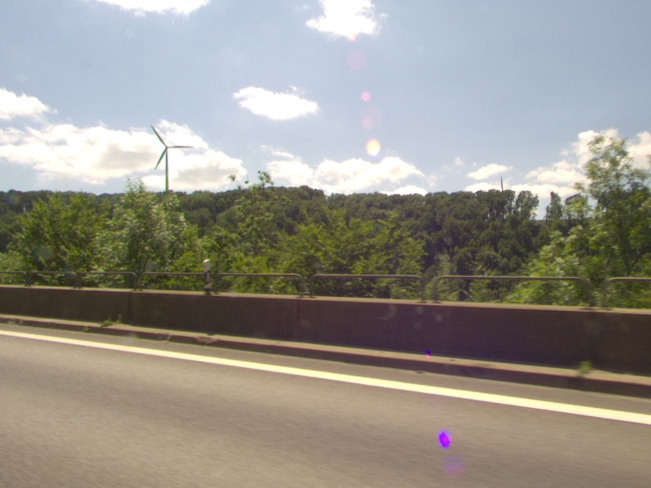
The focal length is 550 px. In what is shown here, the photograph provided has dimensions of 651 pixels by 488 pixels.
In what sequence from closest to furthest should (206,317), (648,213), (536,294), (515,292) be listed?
(206,317), (536,294), (515,292), (648,213)

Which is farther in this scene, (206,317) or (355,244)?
(355,244)

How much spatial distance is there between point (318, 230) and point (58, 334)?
784 centimetres

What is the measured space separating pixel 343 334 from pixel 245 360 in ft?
5.31

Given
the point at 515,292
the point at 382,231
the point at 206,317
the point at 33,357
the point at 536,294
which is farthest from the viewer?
the point at 382,231

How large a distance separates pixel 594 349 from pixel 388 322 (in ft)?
10.3

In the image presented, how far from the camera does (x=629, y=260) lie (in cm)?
1763

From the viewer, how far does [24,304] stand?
1592cm

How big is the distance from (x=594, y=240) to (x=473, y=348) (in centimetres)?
1396

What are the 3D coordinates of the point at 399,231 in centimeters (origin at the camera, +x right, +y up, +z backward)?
(241, 39, -1754)

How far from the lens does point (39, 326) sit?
13.8 meters

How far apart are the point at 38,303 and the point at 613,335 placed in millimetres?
14243

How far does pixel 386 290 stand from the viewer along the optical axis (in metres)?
15.2

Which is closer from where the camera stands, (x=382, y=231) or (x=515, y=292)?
(x=515, y=292)

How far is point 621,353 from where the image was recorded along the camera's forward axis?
20.4ft

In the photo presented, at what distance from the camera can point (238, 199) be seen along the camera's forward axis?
104ft

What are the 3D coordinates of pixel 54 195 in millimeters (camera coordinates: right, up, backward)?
(-13688, 2338, -30205)

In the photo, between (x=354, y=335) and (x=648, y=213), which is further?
(x=648, y=213)

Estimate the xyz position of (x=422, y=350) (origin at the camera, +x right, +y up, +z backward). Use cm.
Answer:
(146, -154, -805)

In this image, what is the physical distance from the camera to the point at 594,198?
66.1ft

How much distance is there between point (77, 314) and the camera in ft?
46.7

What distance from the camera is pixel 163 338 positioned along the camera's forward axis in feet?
35.9

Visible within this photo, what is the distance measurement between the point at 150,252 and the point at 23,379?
14.9 metres
